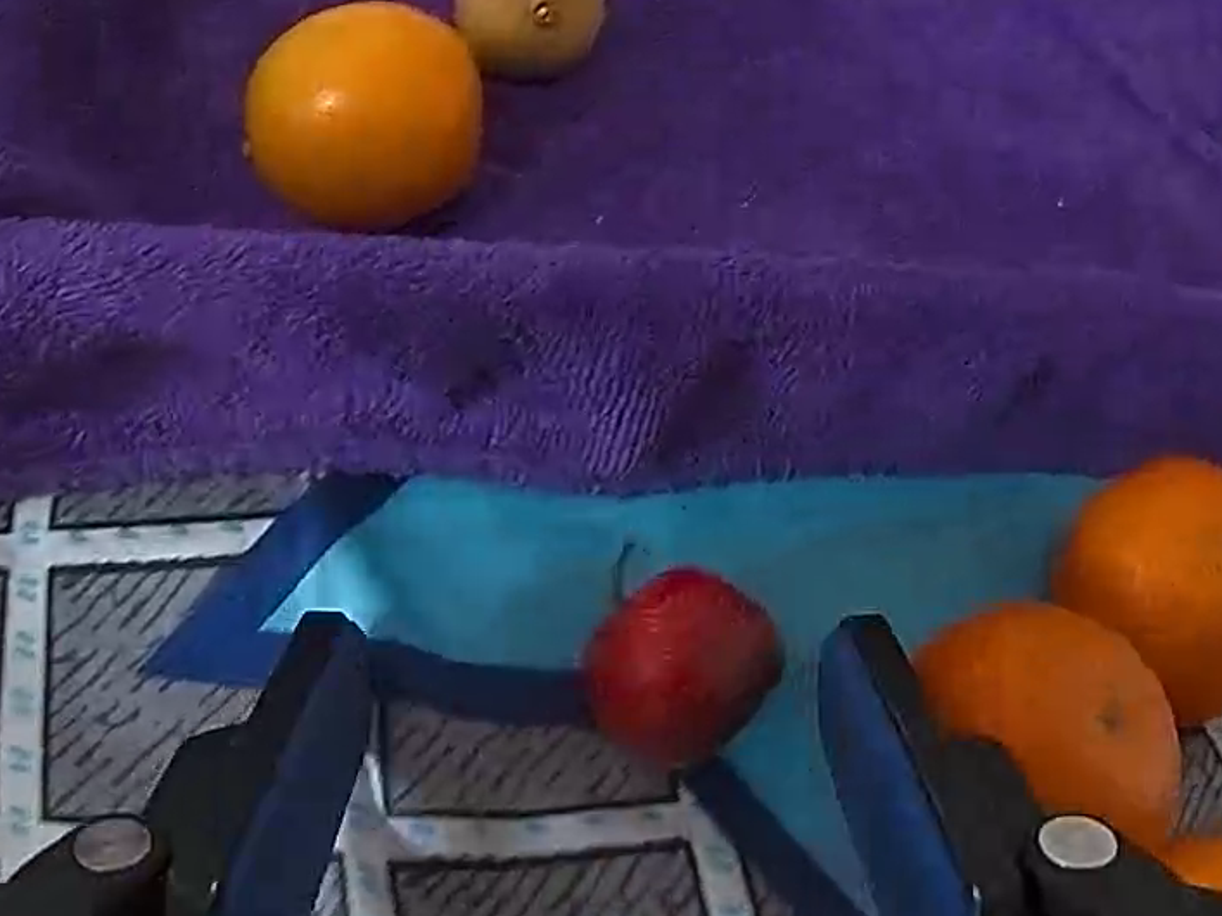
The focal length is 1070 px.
closer one (the purple towel, the red fruit): The red fruit
the red fruit est. width: 23 millimeters
